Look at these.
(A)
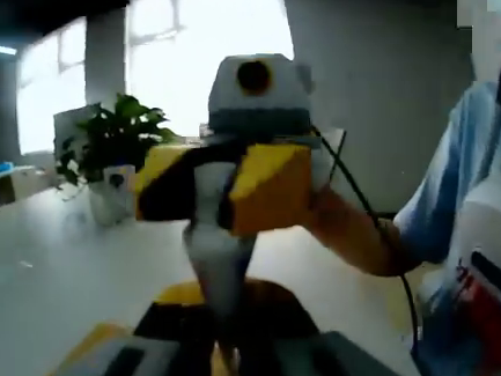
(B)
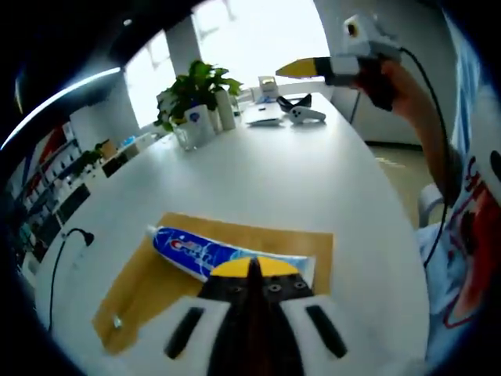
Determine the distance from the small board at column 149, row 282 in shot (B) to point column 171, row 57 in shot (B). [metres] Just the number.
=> 3.16
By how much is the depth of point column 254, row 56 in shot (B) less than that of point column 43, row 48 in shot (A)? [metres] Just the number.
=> 0.37
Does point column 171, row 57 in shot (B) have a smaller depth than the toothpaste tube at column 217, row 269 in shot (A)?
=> no
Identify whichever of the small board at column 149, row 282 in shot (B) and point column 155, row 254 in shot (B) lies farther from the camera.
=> point column 155, row 254 in shot (B)
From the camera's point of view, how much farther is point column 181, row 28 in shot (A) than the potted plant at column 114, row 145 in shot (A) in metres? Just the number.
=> 1.38
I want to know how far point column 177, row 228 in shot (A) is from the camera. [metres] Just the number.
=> 0.52
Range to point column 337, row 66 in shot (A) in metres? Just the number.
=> 2.01
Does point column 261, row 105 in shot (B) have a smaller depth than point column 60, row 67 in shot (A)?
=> yes
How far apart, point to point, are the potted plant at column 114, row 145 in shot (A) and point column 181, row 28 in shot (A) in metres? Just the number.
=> 2.07
